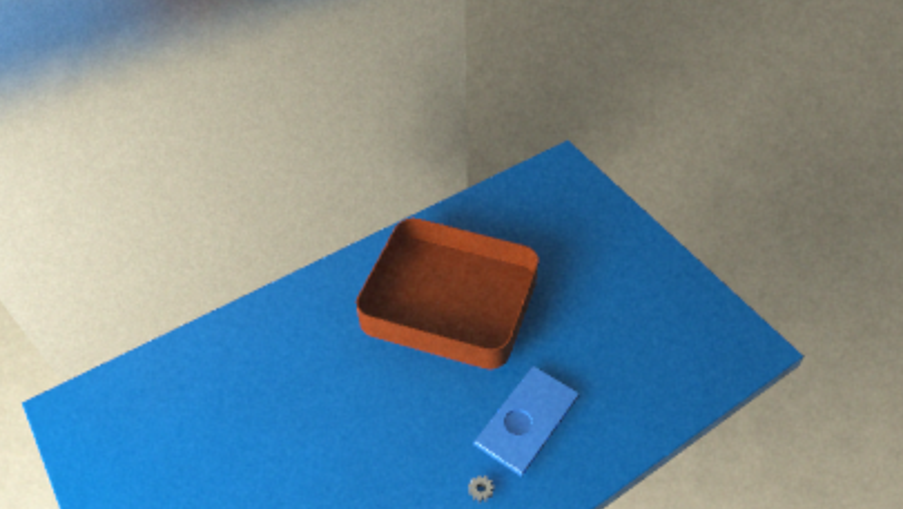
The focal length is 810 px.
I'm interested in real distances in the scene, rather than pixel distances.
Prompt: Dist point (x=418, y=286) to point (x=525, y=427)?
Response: 26.9 centimeters.

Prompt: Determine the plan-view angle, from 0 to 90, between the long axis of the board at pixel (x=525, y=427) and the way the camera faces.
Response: 39°.

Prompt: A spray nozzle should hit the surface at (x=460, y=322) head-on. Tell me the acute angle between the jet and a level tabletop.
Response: 90°.

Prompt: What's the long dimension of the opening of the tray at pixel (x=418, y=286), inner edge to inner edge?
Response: 21.4 centimeters.

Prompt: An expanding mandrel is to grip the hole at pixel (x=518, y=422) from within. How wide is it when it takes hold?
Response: 3.6 centimeters.

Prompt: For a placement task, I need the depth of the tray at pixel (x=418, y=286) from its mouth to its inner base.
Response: 4.5 centimeters.

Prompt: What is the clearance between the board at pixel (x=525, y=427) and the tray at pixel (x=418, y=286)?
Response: 3.5 centimeters.

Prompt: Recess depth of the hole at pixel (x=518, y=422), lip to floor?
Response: 0.6 centimeters.

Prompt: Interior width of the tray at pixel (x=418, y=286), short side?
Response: 18.1 centimeters.

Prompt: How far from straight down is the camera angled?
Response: 39°.

